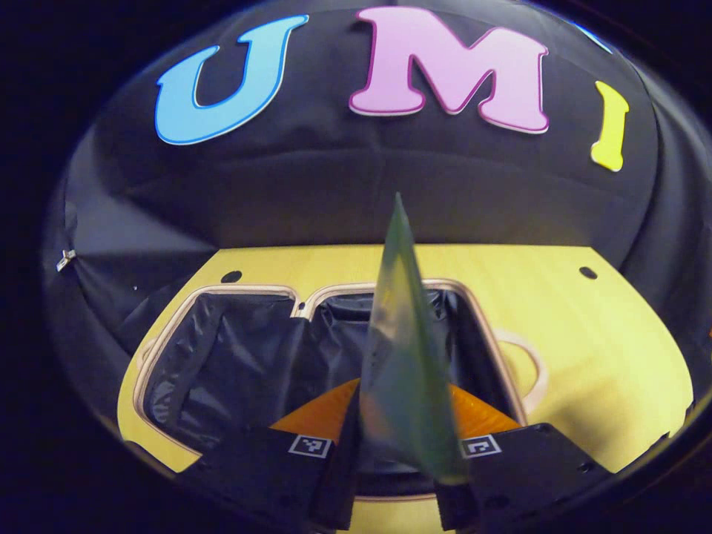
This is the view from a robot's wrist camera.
[request] Is pixel 231,322 more than 70 cm from where the picture was taken? (Y/N)
[reply] N
[request] From this vantage point, how far off is pixel 368,101? Answer in cm.
[reply] approx. 29 cm
[request] In this picture, how far from the camera is pixel 218,225? Answer in cm.
[reply] approx. 53 cm
